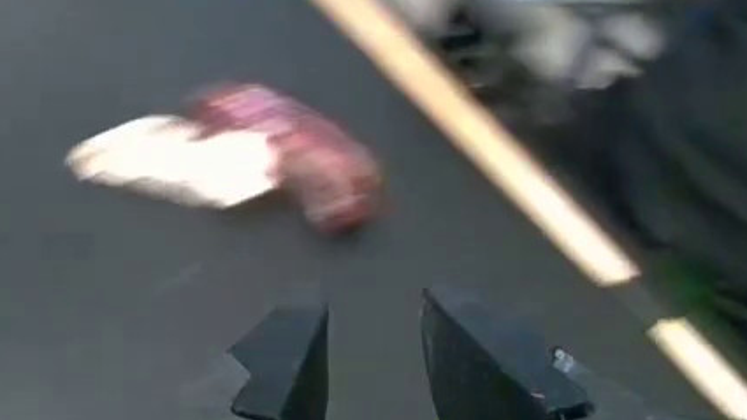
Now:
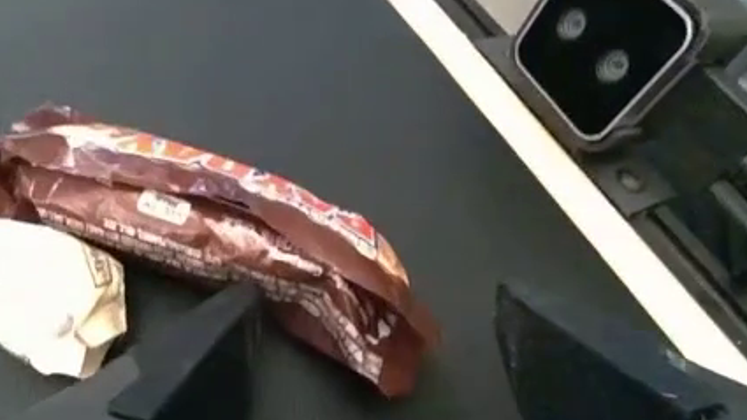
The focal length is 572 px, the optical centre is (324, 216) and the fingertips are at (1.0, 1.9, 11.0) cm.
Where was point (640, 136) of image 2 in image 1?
[515, 90]
